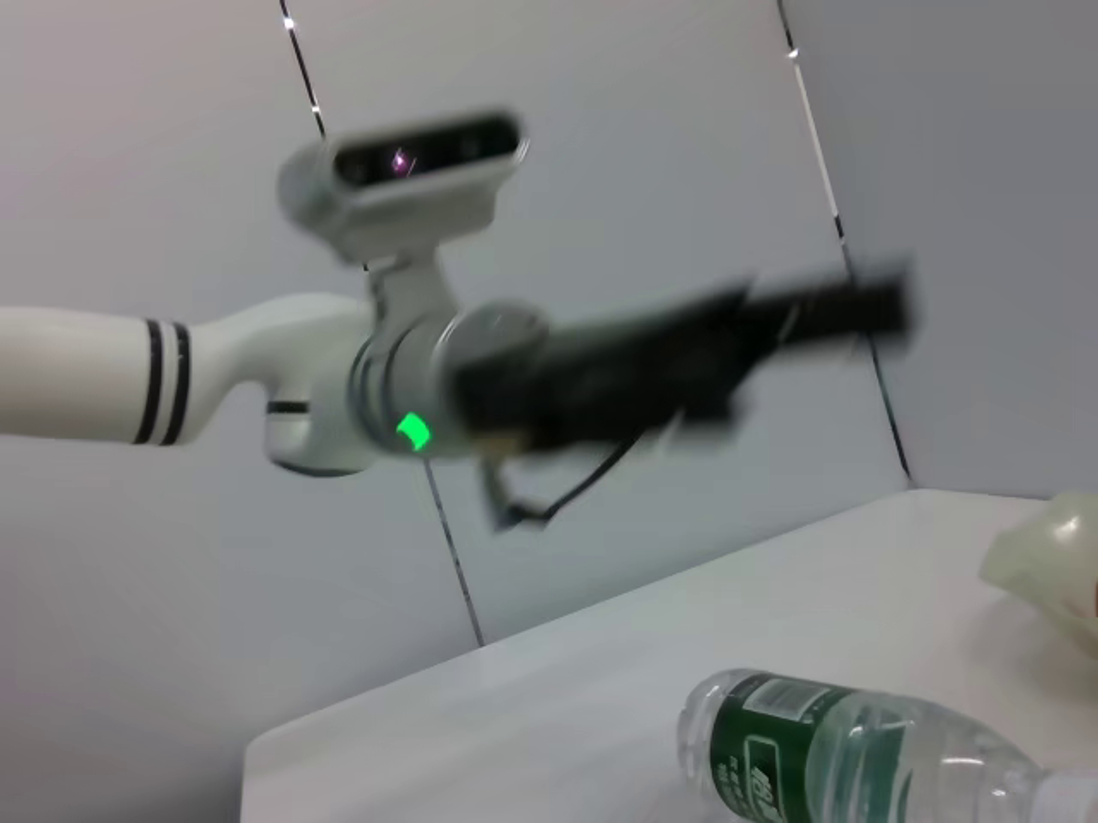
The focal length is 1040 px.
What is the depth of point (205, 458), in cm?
79.1
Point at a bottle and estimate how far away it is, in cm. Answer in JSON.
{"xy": [776, 750], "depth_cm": 37.5}
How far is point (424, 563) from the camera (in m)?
0.839
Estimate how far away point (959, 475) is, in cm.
86.3
